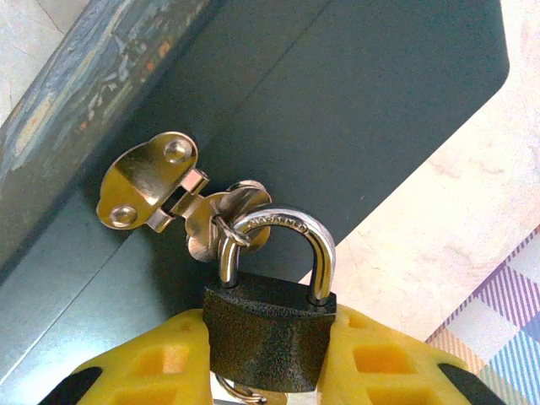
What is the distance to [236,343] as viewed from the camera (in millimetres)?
76

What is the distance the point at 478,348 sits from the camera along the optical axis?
0.622 meters

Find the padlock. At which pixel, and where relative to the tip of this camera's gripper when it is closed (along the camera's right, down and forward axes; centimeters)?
[268,325], offset (0.0, -0.8, -1.8)

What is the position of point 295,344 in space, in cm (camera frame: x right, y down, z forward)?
(0.7, 3.2, 7.6)

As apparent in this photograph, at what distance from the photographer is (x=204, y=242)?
0.267 ft

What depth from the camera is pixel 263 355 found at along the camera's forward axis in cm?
7.5

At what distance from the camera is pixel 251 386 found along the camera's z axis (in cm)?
7.5

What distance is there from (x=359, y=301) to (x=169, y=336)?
0.404m

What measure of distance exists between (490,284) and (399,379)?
756 millimetres

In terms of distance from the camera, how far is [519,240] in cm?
59.8

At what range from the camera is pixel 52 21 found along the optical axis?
0.546 ft

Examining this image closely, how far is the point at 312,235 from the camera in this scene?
2.99 inches

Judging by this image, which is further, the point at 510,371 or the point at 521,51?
the point at 510,371

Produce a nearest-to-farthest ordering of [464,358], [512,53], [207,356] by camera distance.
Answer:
[207,356]
[512,53]
[464,358]

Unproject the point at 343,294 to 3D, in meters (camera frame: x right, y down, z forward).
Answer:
(0.098, 0.114, 0.412)

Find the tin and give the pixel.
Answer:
[354,101]

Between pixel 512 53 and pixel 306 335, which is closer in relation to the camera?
pixel 306 335

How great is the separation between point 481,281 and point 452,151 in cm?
36.2
